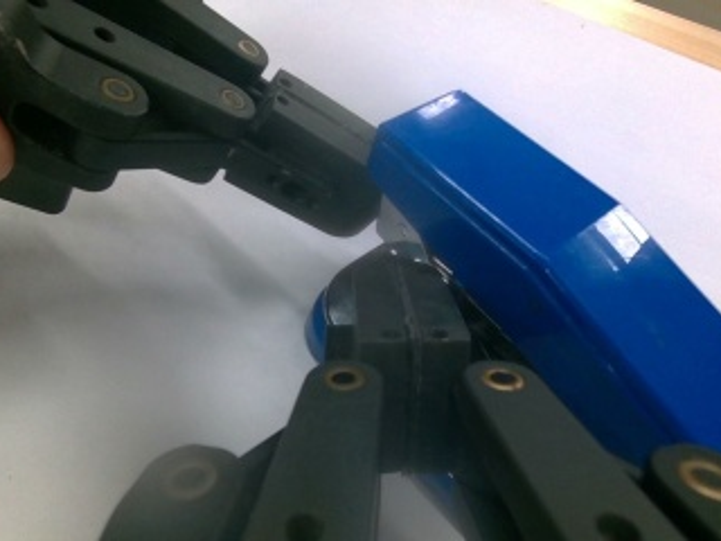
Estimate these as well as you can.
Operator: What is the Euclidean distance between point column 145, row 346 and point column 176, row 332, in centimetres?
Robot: 0.9 centimetres
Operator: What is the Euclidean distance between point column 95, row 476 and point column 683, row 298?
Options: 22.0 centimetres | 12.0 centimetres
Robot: 12.0 centimetres
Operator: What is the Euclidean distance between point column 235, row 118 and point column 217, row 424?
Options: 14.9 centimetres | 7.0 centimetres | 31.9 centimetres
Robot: 7.0 centimetres
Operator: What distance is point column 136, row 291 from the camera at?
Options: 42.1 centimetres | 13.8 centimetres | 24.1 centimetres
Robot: 13.8 centimetres
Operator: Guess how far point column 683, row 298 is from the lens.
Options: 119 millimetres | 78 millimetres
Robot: 78 millimetres
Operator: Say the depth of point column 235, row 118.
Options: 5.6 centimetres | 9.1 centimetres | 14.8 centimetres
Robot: 9.1 centimetres
